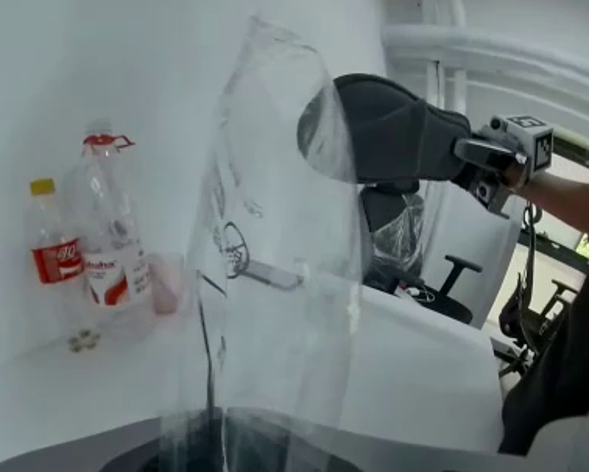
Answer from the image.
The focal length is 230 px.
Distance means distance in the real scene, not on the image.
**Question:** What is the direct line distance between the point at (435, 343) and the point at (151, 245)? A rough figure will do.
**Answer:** 541 millimetres

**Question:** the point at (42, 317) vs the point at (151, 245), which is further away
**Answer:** the point at (151, 245)

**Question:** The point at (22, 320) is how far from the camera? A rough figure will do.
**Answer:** 164 millimetres

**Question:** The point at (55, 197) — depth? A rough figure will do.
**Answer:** 197 millimetres

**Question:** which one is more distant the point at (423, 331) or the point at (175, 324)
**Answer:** the point at (423, 331)

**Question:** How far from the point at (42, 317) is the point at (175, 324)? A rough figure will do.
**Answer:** 210 millimetres

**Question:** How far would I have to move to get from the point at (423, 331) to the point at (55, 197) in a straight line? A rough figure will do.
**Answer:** 637 millimetres

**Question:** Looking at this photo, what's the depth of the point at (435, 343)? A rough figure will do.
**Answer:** 399 millimetres

